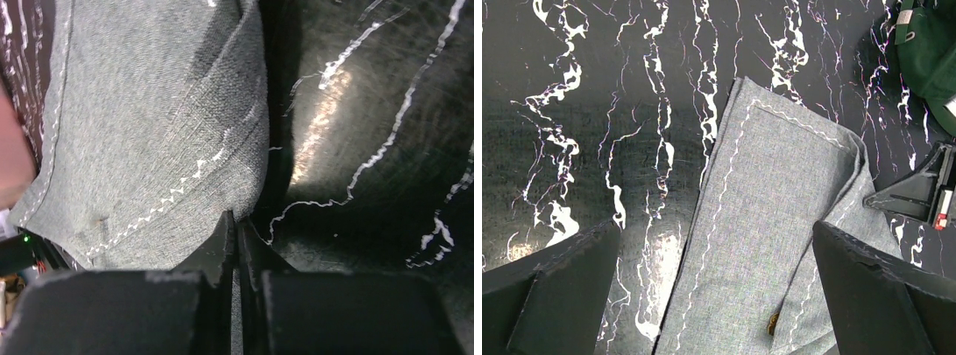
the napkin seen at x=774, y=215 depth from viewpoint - 41.6cm
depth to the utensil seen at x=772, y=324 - 40.1cm
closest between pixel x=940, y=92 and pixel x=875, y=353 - pixel x=875, y=353
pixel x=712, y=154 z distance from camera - 39.6cm
